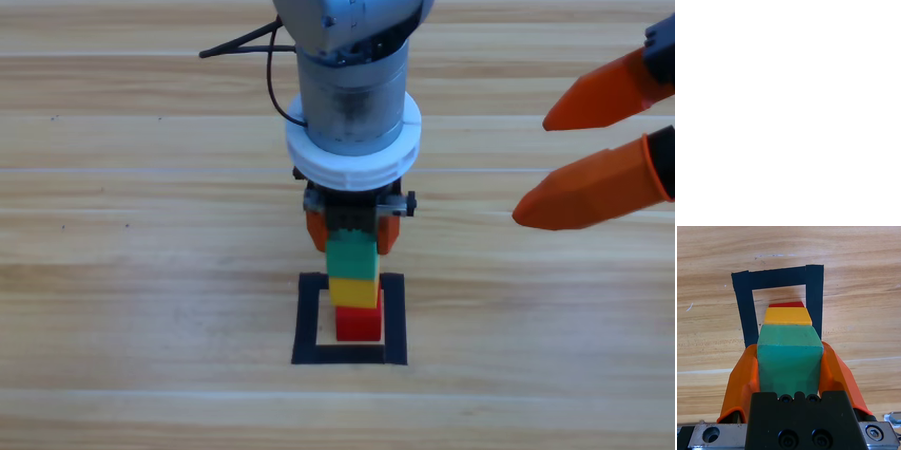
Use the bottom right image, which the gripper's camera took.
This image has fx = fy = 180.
Taking 0.31 meters as the threshold, is the tape square at 744,310 beyond it from the camera? (Y/N)
N
If I'm looking through this camera, how far away is the yellow cube at 786,316? No need to be exact.
around 0.16 meters
Hey, which is nearer the camera, point 783,321 or the green cube at 789,359?
the green cube at 789,359
What's the spatial distance between point 808,354 and the tape square at 744,310? No need to be exact.
around 0.13 meters
Estimate, in the real 3D scene, the distance from the yellow cube at 786,316 to the green cube at 789,359. No need to be exact.
around 0.05 meters
